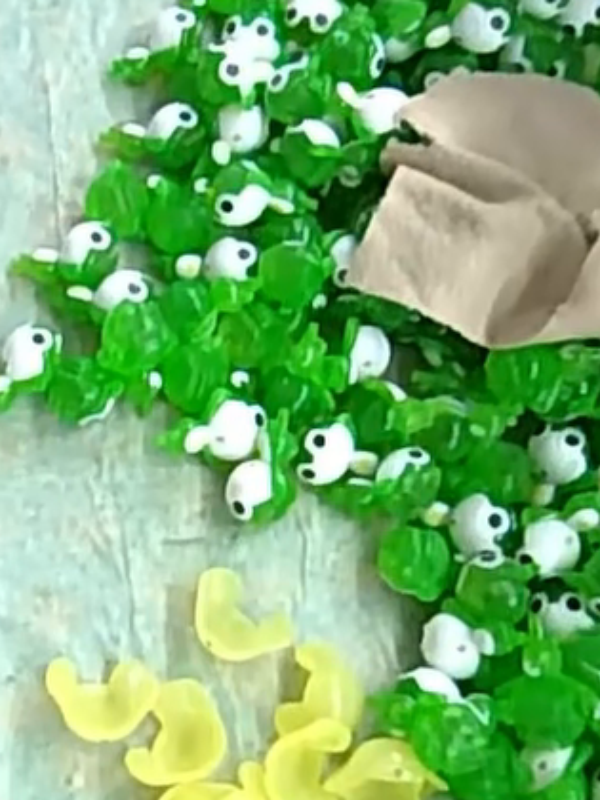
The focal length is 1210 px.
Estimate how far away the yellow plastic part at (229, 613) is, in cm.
26.8
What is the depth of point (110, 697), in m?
0.255
